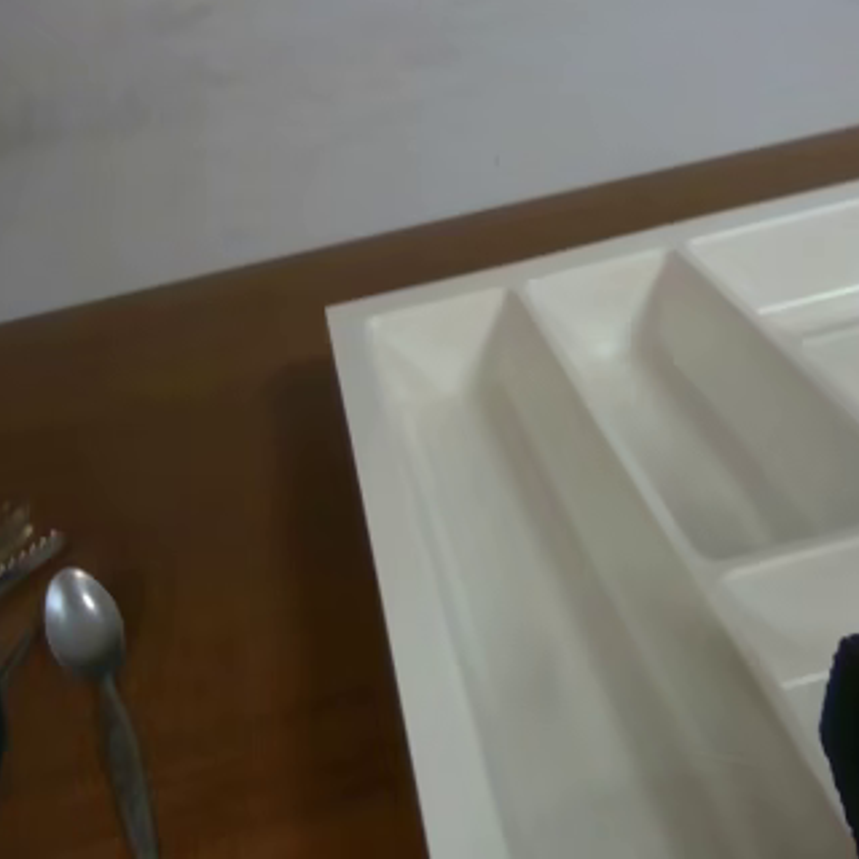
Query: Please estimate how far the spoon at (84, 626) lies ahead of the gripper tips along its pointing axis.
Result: I'd say 0.177 metres.
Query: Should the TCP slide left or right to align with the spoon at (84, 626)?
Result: Looks like left.
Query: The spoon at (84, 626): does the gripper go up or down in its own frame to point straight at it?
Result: Shift down.
